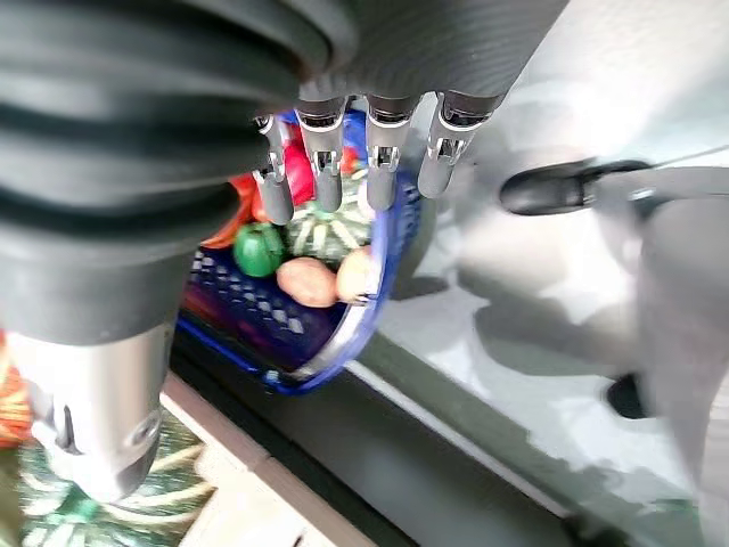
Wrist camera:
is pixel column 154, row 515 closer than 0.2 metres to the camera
No.

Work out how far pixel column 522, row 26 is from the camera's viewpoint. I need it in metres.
0.076 metres or so.

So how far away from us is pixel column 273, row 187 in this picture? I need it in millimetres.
Looks like 159 millimetres.

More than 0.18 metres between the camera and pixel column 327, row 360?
Yes.

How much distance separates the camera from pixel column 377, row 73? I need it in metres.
Approximately 0.083 metres.

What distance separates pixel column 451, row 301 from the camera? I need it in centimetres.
I'd say 70.4 centimetres.

